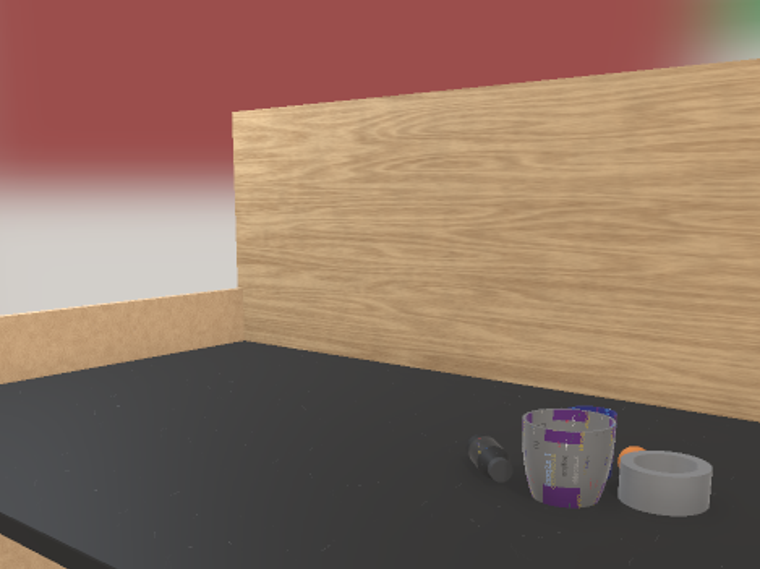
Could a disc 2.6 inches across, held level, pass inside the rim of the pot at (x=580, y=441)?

Yes

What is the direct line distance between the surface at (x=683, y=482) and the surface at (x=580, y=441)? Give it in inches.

~5.0 inches

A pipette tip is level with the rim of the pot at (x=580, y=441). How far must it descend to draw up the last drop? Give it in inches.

~3.8 inches

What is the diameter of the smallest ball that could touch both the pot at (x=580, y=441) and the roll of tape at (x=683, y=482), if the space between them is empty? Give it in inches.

~0.5 inches

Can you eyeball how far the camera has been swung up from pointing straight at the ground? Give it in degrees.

~84°

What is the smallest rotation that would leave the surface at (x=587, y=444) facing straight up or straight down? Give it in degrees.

~88°

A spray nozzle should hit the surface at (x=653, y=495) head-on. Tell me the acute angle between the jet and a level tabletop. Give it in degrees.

~0°

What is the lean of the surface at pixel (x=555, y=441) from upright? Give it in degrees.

~1°

